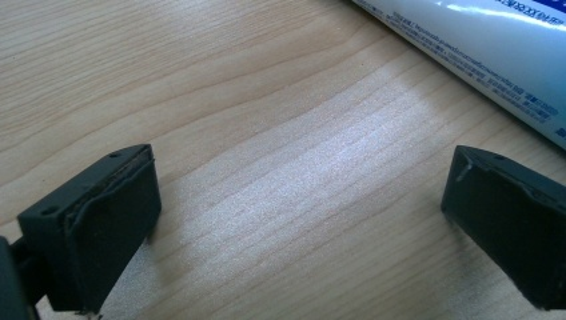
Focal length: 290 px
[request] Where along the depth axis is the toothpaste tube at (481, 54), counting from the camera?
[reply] 10.5cm
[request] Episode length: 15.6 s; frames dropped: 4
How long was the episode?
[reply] The episode lasted 15.6 s.
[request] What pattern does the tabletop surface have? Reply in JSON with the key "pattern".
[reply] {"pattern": "wood grain"}
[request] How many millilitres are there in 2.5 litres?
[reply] There are 2,500 millilitres in 2.5 litres.
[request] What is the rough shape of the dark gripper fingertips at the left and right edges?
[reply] Blocky, with flat faces
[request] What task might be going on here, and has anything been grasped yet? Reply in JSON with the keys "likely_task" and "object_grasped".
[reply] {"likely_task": "possibly moving the gripper to pick up the nearby packaged item", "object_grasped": false}
